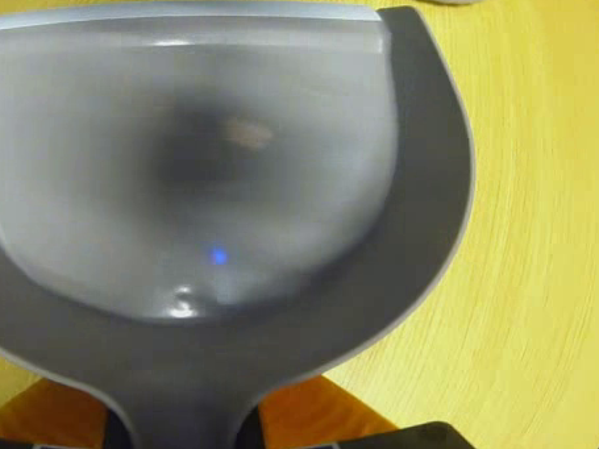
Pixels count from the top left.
point (481,390) camera range (centimeters)	21
distance from camera to the grey plastic dustpan seen at (175,175) (centimeters)	15
point (514,156) z distance from camera (centimeters)	24
